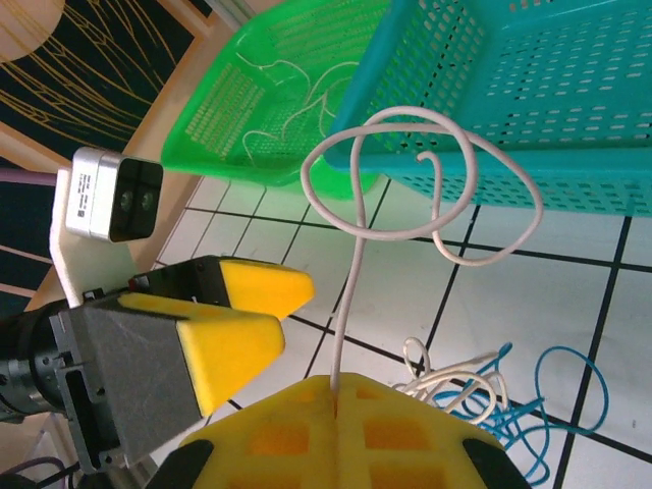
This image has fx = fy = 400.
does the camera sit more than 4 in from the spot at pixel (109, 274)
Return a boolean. true
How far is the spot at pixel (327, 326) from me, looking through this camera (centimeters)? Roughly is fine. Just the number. 36
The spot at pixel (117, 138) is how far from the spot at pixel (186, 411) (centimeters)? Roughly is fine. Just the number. 65
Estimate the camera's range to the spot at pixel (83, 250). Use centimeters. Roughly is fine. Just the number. 19
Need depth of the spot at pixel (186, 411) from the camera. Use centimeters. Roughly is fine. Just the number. 14
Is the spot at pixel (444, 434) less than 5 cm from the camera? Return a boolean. false
